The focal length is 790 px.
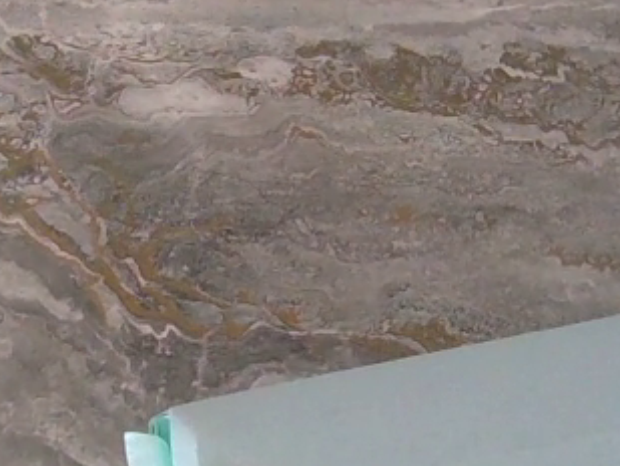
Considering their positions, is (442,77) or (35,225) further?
(442,77)

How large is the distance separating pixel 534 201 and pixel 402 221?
4.3 cm

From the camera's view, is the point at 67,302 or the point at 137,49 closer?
the point at 67,302

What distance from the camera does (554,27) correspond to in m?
0.288

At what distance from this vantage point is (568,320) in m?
0.226

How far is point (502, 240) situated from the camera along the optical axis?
23.7cm

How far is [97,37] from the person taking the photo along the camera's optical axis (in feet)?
0.830

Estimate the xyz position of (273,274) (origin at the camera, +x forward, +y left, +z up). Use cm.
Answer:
(21.8, 1.0, -1.2)

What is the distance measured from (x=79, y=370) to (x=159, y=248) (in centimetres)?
4.2

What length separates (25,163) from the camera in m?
0.224

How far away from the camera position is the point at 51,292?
204 millimetres

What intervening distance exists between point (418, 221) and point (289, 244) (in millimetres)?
39

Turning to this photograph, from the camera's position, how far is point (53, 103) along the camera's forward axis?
9.31 inches

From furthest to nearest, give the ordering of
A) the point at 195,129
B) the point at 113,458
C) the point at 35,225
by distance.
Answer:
the point at 195,129 > the point at 35,225 > the point at 113,458

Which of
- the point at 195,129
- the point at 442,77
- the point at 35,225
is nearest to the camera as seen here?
the point at 35,225

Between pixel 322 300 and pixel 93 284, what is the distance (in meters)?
0.062

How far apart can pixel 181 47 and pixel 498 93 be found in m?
0.104

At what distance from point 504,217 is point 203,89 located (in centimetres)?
10.0

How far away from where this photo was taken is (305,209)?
23.1 centimetres

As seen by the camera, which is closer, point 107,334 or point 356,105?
point 107,334

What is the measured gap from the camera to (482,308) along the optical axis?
0.732 ft

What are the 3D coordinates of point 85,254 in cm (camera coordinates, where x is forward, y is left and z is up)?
(21.1, 6.2, -0.6)

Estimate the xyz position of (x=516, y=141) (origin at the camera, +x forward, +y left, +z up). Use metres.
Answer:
(0.258, -0.064, 0.028)
